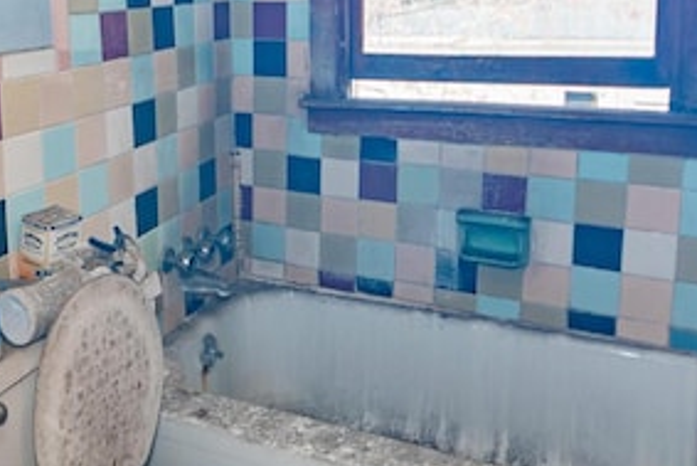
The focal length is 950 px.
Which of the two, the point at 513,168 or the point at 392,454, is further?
the point at 513,168

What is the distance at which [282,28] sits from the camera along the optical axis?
2437mm

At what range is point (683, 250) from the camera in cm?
218

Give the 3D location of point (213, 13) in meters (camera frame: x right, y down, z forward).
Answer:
(-0.34, -0.55, 2.38)

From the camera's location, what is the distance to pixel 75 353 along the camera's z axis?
57.9 inches

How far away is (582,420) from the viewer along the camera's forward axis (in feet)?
7.48

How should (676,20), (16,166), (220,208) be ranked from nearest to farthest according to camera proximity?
1. (16,166)
2. (676,20)
3. (220,208)

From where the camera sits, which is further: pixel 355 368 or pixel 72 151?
pixel 355 368

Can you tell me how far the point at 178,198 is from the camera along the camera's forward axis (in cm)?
230

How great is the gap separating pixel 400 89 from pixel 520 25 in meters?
0.33

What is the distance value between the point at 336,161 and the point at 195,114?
383 mm

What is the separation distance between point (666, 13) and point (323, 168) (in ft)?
2.86

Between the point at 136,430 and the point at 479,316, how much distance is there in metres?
0.99

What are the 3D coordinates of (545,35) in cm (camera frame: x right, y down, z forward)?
(44, -45, 224)

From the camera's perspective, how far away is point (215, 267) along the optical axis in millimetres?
2426

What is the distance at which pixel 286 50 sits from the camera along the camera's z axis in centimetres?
245

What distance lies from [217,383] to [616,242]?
1008 millimetres

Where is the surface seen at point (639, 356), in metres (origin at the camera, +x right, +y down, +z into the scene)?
(0.64, 0.28, 2.22)

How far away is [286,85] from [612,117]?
31.7 inches

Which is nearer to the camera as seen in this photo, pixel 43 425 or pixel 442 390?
pixel 43 425

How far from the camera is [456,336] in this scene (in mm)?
2365

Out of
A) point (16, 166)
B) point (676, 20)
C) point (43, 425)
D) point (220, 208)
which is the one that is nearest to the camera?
point (43, 425)

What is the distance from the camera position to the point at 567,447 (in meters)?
2.29
